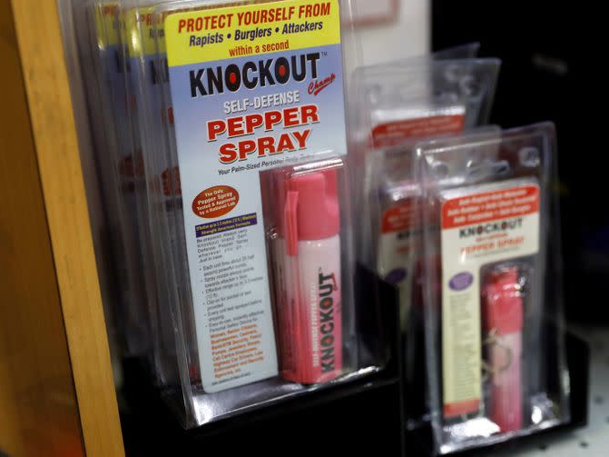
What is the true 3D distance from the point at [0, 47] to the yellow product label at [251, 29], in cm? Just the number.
12.4
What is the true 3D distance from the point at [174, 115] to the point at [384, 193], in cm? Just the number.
17.2
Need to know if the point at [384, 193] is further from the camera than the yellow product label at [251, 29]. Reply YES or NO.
YES.
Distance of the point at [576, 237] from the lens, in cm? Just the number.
87.3
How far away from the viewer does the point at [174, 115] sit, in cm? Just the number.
60.1
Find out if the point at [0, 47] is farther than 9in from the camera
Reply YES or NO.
YES.
